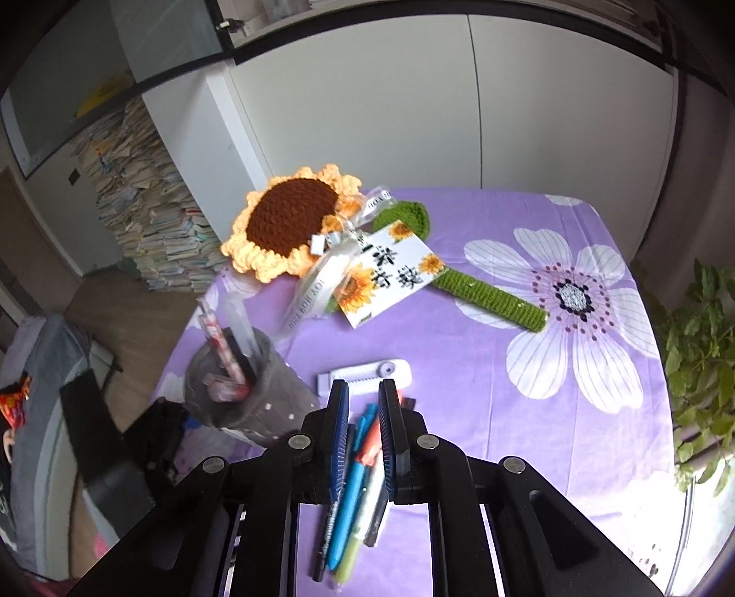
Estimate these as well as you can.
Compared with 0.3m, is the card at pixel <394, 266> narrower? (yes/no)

yes

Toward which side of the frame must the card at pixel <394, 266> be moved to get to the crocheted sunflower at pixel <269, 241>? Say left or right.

left

